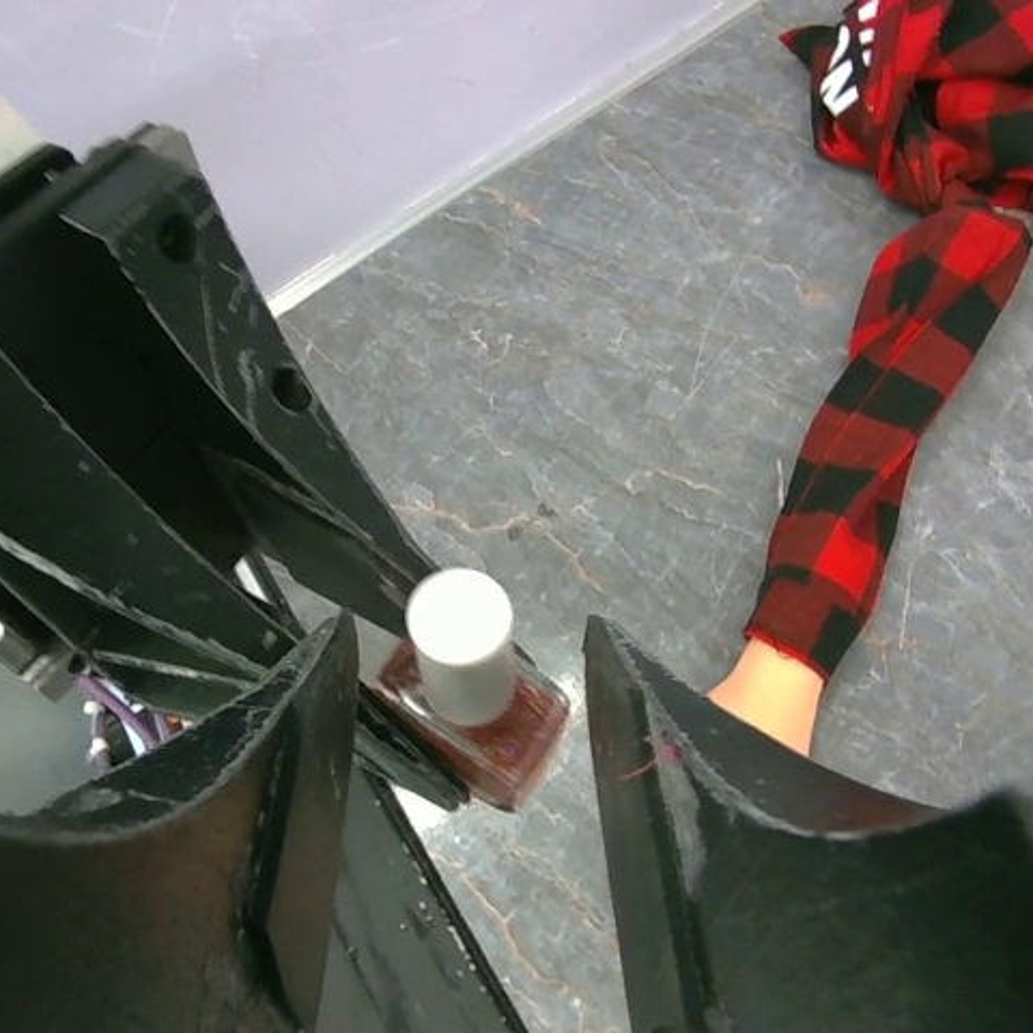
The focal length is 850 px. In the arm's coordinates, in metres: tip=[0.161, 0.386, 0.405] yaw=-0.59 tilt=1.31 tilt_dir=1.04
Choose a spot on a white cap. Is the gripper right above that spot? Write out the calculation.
White cap: pixel (459, 618)
Where the gripper would land: (471, 635)
Error right in the picture ≈ 0.003 m
Error up in the picture ≈ -0.006 m, ignoring height (the point only appears above the landing spot because of the viewpoint)
Picture right, in the arm's axes = (cos(yaw), sin(yaw)) = (cos(-0.59), sin(-0.59)) = (0.831, -0.556)
Picture up, in the arm's axes = (-sin(yaw), cos(yaw)) = (0.556, 0.831)
Move = error right · picture right + error up · picture up = 0.003 · (0.831, -0.556) + (-0.006) · (0.556, 0.831) = (-0.001, -0.007) m
Target = tip + move = (0.161, 0.386) + (-0.001, -0.007) = (0.160, 0.379) m
Length of the move = √((-0.001)² + (-0.007)²) = 0.007 m
Lined up (within 0.02 m)? 0.007 < 0.02, so yes
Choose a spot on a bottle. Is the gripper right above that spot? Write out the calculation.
Bottle: pixel (483, 709)
Where the gripper would land: (471, 635)
Error right in the picture ≈ 0.002 m
Error up in the picture ≈ -0.014 m
Picture right, in the arm's axes = (cos(yaw), sin(yaw)) = (cos(-0.59), sin(-0.59)) = (0.831, -0.556)
Picture up, in the arm's axes = (-sin(yaw), cos(yaw)) = (0.556, 0.831)
Move = error right · picture right + error up · picture up = 0.002 · (0.831, -0.556) + (-0.014) · (0.556, 0.831) = (-0.006, -0.013) m
Target = tip + move = (0.161, 0.386) + (-0.006, -0.013) = (0.155, 0.373) m
Length of the move = √((-0.006)² + (-0.013)²) = 0.014 m
Lined up (within 0.02 m)? 0.014 < 0.02, so yes
